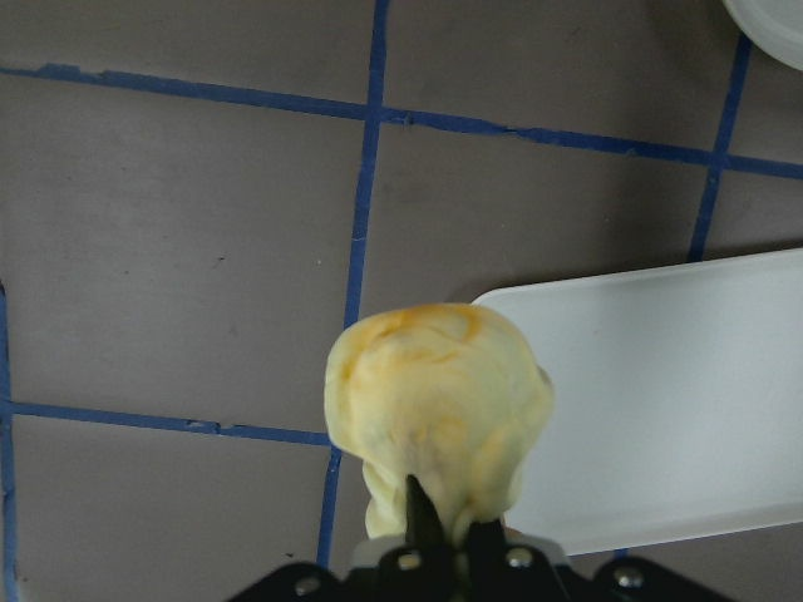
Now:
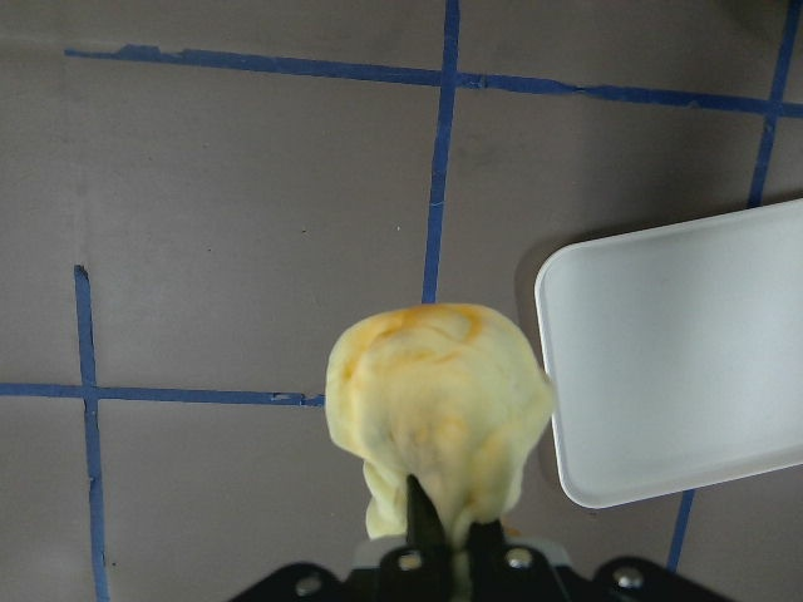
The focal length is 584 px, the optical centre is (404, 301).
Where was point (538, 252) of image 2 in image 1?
[465, 294]
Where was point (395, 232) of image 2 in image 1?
[316, 265]
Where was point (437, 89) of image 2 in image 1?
[361, 123]
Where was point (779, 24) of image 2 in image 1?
[727, 72]
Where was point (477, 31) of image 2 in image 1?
[404, 67]
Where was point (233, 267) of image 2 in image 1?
[150, 291]
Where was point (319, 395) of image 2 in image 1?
[234, 425]
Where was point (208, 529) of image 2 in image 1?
[120, 551]
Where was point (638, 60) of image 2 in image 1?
[573, 104]
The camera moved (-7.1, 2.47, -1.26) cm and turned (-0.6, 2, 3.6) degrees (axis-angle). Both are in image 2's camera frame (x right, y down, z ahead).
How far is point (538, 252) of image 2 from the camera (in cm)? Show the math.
Match in image 1: (465, 294)
Lens distortion: small
With the camera's turn undone = (465, 294) rotated by (0.6, -2, -3.6) degrees = (444, 285)
Shift in x = 444 − 538 = -94 px
Pixels from centre = 444 − 404 = 40 px
Depth = (focal length × move right − pixels from centre × move ahead) / shift = (584 × (-7.1) − 40 × (-1.26)) / (-94) = (-4146.4 − (-50.4)) / (-94) = -4096 / (-94) = 43.6 cm
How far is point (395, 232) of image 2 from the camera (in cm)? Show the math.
Match in image 1: (316, 265)
Lens distortion: small
With the camera's turn undone = (316, 265) rotated by (0.6, -2, -3.6) degrees = (293, 265)
Shift in x = 293 − 395 = -102 px
Pixels from centre = 293 − 404 = -111 px
Depth = (focal length × move right − pixels from centre × move ahead) / shift = (584 × (-7.1) − (-111) × (-1.26)) / (-102) = (-4146.4 − 139.86) / (-102) = -4286.26 / (-102) = 42.0 cm
